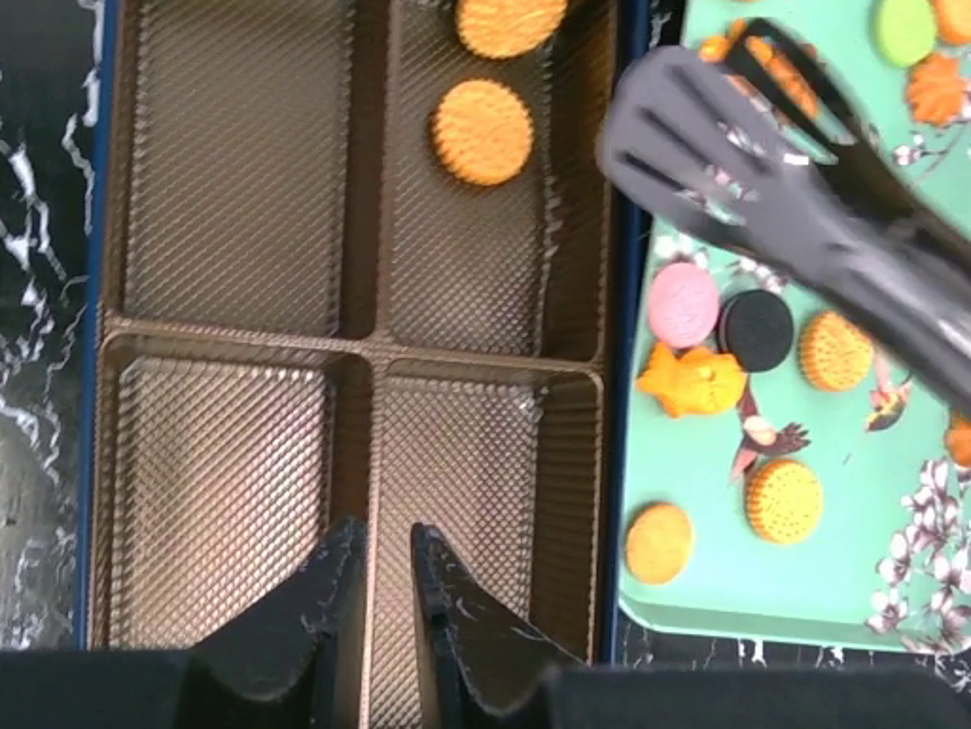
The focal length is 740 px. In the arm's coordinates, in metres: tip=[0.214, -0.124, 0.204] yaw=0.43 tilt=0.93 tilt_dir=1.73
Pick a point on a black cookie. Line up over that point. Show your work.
Black cookie: pixel (754, 322)
Where the gripper would land: (256, 495)
Error right in the image ~ 0.265 m
Error up in the image ~ 0.093 m
Image right, in the arm's axes = (cos(yaw), sin(yaw)) = (cos(0.43), sin(0.43)) = (0.909, 0.417)
Image up, in the arm's axes = (-sin(yaw), cos(yaw)) = (-0.417, 0.909)
Move = error right * image right + error up * image up = 0.265 * (0.909, 0.417) + 0.093 * (-0.417, 0.909) = (0.202, 0.195) m
Target = tip + move = (0.214, -0.124) + (0.202, 0.195) = (0.416, 0.071) m
Length of the move = sqrt(0.202**2 + 0.195**2) = 0.281 m
Already lined up (within 0.02 m)? 0.281 >= 0.02, so no
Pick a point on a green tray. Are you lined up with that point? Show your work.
Green tray: pixel (898, 570)
Where the gripper would land: (256, 495)
Error right in the image ~ 0.405 m
Error up in the image ~ -0.050 m
Image right, in the arm's axes = (cos(yaw), sin(yaw)) = (cos(0.43), sin(0.43)) = (0.909, 0.417)
Image up, in the arm's axes = (-sin(yaw), cos(yaw)) = (-0.417, 0.909)
Move = error right * image right + error up * image up = 0.405 * (0.909, 0.417) + (-0.050) * (-0.417, 0.909) = (0.389, 0.123) m
Target = tip + move = (0.214, -0.124) + (0.389, 0.123) = (0.603, -0.001) m
Length of the move = sqrt(0.389**2 + 0.123**2) = 0.408 m
Lined up (within 0.02 m)? 0.408 >= 0.02, so no
